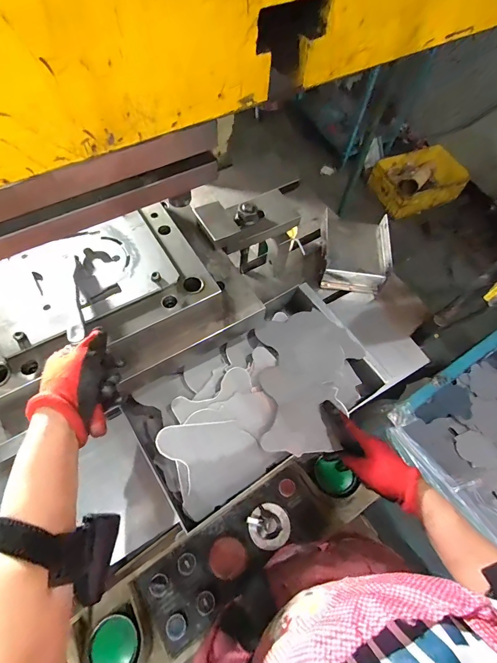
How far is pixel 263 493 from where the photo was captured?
2.037 ft

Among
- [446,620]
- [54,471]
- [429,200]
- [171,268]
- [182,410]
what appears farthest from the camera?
[429,200]

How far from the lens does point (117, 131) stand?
0.501 ft

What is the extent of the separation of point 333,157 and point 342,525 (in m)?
2.32

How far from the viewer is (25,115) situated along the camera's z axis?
0.13m

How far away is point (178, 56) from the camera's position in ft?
0.47

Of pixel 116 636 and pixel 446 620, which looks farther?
pixel 116 636

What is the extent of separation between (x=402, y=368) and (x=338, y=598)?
50.0 centimetres

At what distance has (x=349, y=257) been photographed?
0.72 metres

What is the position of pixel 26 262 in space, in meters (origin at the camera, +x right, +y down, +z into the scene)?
(-0.311, -0.097, 0.490)

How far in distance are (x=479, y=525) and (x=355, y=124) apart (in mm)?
2076

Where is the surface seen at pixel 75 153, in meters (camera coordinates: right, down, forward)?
(-0.074, -0.076, 0.149)

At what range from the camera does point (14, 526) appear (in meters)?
0.27

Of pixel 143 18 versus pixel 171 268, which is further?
pixel 171 268

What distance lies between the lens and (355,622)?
240 millimetres

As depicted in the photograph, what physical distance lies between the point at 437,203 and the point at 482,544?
2.15 metres

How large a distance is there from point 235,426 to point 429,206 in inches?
82.87

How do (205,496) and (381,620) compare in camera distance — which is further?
(205,496)

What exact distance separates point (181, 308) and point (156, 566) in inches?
16.70

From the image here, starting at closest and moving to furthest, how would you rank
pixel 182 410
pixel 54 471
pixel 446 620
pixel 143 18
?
pixel 143 18, pixel 446 620, pixel 54 471, pixel 182 410

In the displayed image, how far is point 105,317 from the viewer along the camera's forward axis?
45.4 cm

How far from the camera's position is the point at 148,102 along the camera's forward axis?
15.1 cm

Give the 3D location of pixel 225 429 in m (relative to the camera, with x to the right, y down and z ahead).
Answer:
(-0.035, 0.154, 0.548)
